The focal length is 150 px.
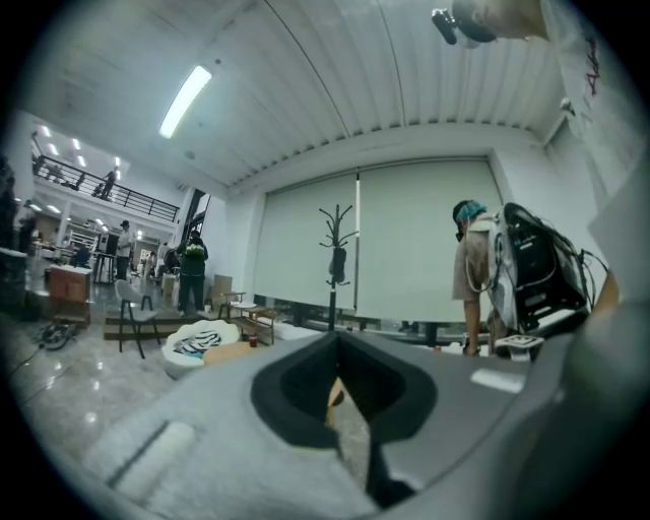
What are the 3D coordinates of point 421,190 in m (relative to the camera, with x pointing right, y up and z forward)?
(1.066, 0.780, 1.580)

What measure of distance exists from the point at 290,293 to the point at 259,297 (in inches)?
32.93

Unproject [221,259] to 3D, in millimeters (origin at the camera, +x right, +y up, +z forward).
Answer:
(-2181, -60, 2691)

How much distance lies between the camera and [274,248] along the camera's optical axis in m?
2.388

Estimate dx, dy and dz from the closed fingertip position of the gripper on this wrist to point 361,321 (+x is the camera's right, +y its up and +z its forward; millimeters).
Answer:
(372, -779, 1754)

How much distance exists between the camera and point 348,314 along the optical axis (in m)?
1.966

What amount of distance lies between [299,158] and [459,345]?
10.078 feet

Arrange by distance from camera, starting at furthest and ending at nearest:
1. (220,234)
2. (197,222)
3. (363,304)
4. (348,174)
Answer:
(197,222)
(220,234)
(348,174)
(363,304)

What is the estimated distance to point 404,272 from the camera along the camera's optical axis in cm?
155.1

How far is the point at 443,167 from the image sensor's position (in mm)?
1489

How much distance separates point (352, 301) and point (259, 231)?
2.026 meters

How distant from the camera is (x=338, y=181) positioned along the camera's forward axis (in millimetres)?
2103

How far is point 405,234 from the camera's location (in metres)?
1.605

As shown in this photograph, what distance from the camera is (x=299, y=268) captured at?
2120mm

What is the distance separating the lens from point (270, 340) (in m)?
1.811

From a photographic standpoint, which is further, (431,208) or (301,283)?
(301,283)

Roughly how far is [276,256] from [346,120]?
215.0 centimetres

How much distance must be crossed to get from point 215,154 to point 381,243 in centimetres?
299.3

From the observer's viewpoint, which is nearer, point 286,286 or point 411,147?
point 411,147

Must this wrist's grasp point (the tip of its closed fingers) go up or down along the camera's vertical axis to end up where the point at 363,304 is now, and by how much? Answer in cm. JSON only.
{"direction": "down", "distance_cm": 48.9}

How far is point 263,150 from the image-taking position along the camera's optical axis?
205.0 cm

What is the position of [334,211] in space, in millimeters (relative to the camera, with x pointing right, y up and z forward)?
(45, 609, 2039)

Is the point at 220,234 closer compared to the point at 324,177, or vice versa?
the point at 324,177

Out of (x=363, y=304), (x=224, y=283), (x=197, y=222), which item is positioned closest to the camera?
(x=363, y=304)

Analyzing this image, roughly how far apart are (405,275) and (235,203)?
3.400m

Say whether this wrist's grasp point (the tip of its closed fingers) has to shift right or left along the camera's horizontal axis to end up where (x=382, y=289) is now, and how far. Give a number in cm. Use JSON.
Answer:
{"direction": "right", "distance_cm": 55.1}

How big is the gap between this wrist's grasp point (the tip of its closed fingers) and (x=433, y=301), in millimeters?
1689
